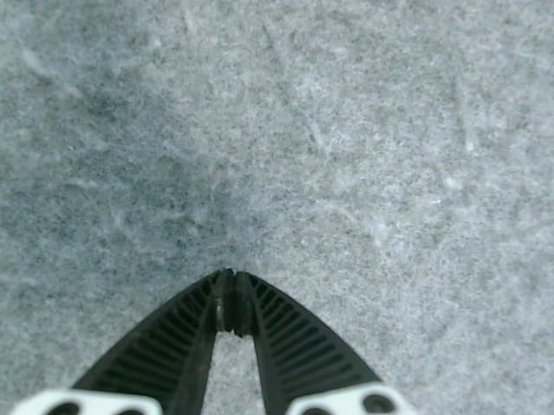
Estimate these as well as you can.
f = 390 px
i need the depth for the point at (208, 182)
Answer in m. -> 0.135
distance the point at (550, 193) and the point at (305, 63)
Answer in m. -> 0.099
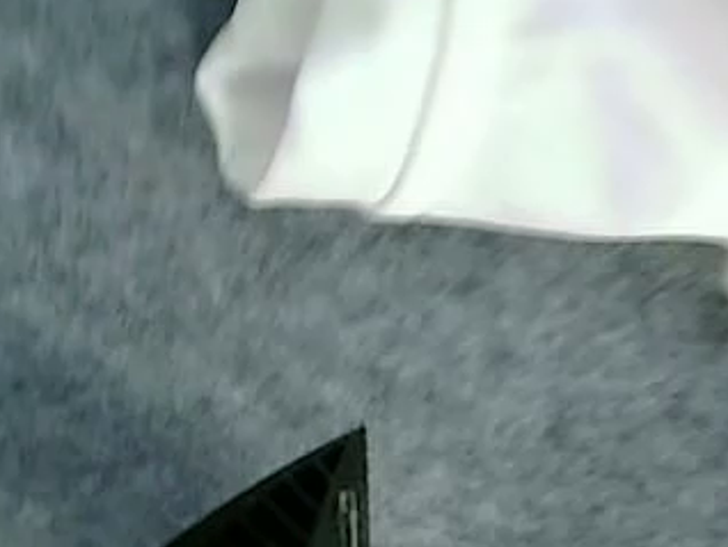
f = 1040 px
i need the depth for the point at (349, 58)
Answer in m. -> 0.139
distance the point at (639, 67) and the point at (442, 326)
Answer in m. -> 0.075
